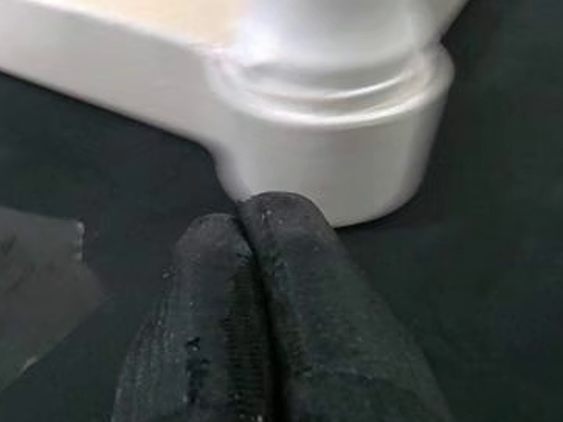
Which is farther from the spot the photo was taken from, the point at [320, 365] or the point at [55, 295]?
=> the point at [55, 295]
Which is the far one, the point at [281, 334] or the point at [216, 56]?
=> the point at [216, 56]
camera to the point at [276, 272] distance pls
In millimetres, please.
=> 74 millimeters
